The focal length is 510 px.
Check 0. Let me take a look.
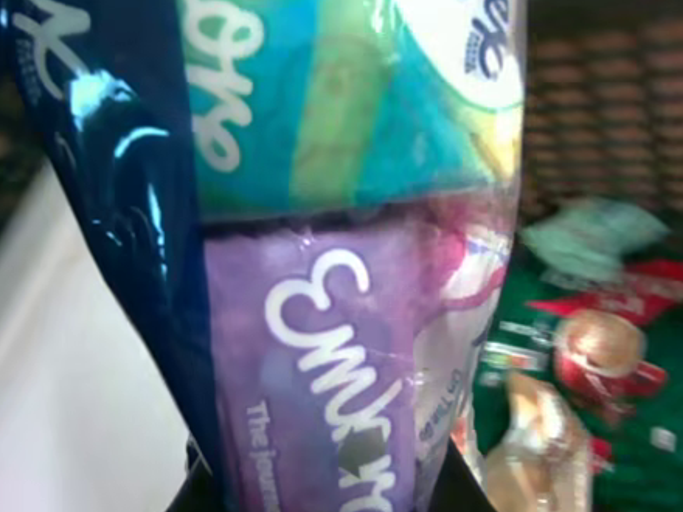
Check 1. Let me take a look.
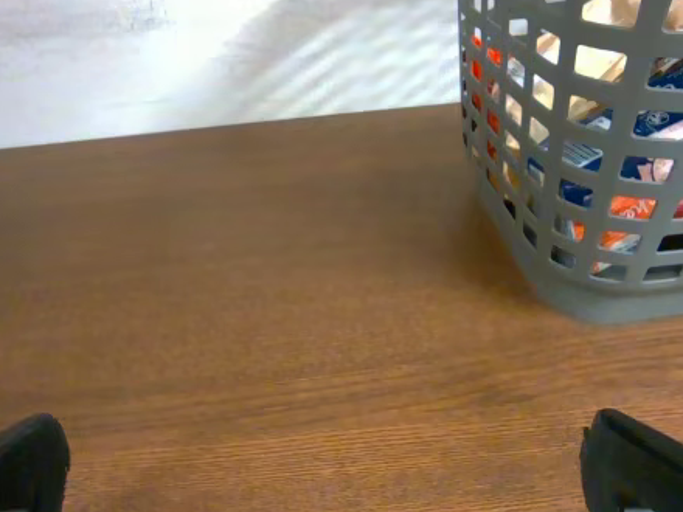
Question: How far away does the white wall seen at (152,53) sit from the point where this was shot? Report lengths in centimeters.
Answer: 55.4 cm.

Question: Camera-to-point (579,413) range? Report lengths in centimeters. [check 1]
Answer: 27.0 cm.

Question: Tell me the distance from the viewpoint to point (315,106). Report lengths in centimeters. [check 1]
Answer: 60.5 cm.

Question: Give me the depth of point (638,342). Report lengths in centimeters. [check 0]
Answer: 36.5 cm.

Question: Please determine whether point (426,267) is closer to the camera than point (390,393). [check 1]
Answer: No.

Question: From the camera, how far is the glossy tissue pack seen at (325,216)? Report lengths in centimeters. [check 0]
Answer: 5.6 cm.

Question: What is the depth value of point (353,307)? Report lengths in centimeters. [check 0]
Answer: 5.8 cm.

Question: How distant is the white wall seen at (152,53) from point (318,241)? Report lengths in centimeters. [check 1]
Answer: 31.7 cm.

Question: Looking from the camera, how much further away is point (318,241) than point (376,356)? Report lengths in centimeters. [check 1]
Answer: 9.9 cm.

